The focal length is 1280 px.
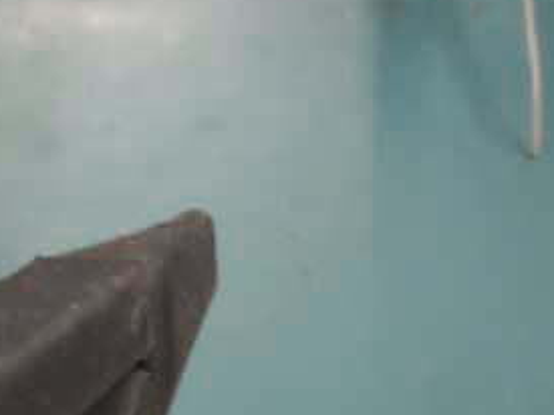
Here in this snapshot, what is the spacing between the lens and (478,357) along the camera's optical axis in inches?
13.24

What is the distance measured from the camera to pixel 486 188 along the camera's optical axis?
0.373 meters

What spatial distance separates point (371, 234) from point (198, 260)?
0.205 m

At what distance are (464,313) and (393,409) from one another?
36 millimetres

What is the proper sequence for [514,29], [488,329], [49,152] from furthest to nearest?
[514,29] > [49,152] > [488,329]

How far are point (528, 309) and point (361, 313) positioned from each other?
4.6cm

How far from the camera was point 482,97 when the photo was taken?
1.300 ft

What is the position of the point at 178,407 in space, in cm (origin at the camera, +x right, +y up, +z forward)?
(-2.5, -5.1, 32.8)

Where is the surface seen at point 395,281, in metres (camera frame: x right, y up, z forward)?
(0.033, -0.020, 0.352)

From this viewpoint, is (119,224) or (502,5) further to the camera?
(502,5)

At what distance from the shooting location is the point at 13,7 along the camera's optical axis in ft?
1.390

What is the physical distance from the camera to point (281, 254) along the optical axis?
35.8 centimetres

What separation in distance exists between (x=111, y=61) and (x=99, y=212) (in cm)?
6.1

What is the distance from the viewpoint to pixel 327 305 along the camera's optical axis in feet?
1.140

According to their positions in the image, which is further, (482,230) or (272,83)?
(272,83)

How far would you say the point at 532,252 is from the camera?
14.09 inches

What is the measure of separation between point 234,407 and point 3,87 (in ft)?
0.443

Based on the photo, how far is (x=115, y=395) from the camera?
140 mm

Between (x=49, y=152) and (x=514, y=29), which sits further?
(x=514, y=29)

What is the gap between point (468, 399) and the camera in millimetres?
328

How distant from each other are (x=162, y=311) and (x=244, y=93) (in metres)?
0.257

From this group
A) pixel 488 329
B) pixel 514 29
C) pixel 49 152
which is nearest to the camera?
pixel 488 329

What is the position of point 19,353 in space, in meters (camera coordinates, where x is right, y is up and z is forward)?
(-0.021, -0.012, 0.106)
